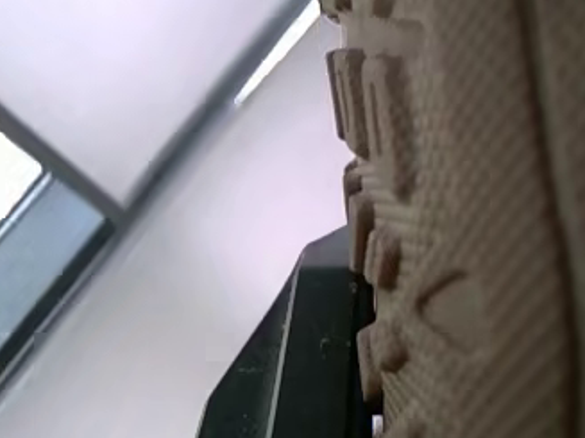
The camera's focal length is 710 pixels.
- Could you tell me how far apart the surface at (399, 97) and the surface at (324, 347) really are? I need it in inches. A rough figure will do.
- ~1 inch
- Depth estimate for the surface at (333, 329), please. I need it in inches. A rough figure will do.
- I'd say 3 inches.
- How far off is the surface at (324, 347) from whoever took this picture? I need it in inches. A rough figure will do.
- Its depth is about 3 inches.
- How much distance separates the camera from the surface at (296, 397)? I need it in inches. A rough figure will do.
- It's 3 inches away.
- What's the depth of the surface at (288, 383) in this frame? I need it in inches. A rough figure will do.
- Approximately 3 inches.
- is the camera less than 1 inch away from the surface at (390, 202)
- no
